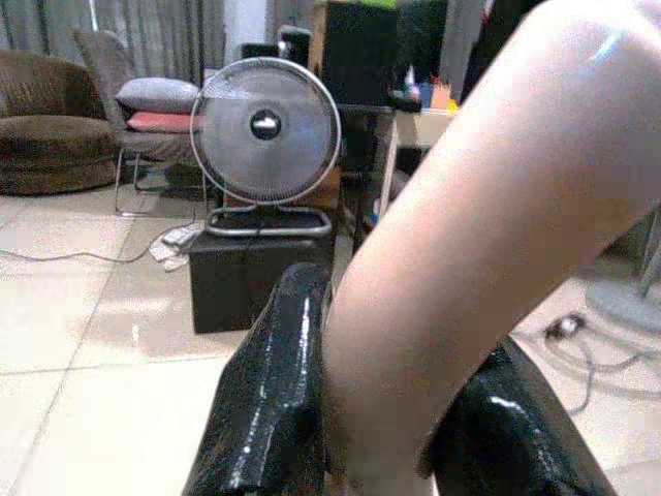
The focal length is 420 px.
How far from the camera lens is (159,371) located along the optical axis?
1045mm

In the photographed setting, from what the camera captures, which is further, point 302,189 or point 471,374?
point 302,189

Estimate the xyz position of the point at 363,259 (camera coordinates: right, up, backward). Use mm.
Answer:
(5, -2, -62)

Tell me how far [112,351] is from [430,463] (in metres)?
1.198

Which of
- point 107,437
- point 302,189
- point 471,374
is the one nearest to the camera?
point 471,374

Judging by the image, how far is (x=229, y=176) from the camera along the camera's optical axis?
1130 millimetres

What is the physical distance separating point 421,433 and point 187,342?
3.866 ft

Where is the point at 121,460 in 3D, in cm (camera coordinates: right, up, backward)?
(-43.0, -43.8, -85.2)

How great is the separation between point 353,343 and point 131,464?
98.5 cm

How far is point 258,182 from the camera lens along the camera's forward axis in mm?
1142

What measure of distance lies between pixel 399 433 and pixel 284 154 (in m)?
1.122

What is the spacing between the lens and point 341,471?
0.230 feet

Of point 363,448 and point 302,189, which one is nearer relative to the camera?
point 363,448

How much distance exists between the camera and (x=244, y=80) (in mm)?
1120

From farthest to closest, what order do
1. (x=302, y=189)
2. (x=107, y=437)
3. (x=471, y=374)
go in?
(x=302, y=189), (x=107, y=437), (x=471, y=374)

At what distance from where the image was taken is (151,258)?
4.912 feet

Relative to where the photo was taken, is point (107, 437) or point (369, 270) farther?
point (107, 437)

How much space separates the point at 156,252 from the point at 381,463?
159.0 cm

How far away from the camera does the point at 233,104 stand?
3.668 ft

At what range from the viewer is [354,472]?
0.226ft

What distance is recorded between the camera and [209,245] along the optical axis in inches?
43.33

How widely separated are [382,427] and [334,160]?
1.135m

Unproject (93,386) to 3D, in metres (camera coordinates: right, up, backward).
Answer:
(-0.565, -0.334, -0.988)
